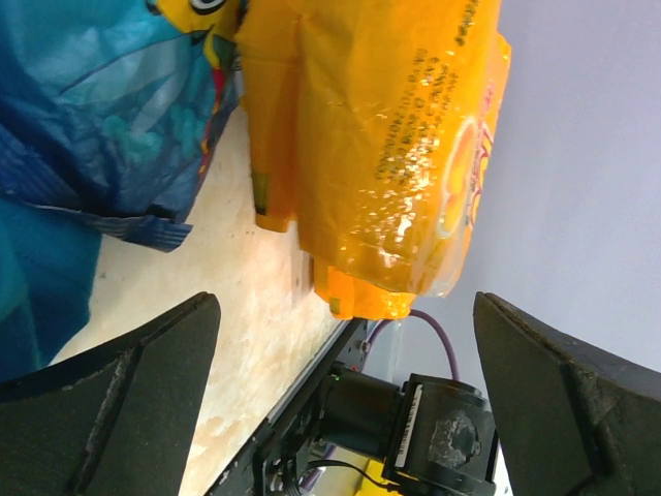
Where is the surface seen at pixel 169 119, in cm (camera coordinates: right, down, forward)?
(-4.2, -3.4, 11.9)

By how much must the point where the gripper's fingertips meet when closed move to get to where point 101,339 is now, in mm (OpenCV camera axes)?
(-85, 13, 8)

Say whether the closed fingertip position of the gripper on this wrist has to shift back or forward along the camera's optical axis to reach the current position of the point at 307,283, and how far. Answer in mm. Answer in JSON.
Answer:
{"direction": "forward", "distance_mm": 171}

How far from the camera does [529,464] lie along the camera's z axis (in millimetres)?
104

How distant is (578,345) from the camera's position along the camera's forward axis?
3.81 inches

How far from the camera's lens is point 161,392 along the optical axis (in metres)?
0.104

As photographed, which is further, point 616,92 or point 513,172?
point 513,172

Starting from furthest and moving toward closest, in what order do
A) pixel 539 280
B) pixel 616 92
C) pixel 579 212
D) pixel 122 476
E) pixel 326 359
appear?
pixel 539 280 > pixel 579 212 > pixel 616 92 > pixel 326 359 > pixel 122 476

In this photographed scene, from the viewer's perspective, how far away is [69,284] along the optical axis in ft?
0.409

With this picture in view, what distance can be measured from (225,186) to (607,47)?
0.464 meters

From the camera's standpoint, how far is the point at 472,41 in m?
0.113

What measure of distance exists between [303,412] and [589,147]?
0.429 meters

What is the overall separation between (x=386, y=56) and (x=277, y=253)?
0.173 metres

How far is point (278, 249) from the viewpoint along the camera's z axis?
0.872 feet

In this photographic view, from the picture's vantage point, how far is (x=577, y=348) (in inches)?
3.71

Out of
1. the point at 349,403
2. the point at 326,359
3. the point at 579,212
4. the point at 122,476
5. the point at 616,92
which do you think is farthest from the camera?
the point at 579,212

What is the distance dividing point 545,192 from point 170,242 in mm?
500

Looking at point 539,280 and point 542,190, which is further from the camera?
point 539,280

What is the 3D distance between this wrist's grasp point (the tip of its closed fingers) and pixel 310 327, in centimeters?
20.1

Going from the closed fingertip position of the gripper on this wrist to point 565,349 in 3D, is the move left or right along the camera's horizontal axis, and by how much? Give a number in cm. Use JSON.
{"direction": "right", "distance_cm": 4.6}

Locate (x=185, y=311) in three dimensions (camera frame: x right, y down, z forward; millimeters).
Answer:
(-40, 18, 126)

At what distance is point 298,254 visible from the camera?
0.296m

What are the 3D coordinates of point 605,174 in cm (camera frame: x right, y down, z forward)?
(31.9, -8.5, 50.2)

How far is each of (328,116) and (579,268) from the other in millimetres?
549

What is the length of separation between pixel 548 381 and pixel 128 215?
0.118 meters

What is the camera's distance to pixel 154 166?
0.124m

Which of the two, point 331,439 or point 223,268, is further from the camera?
point 331,439
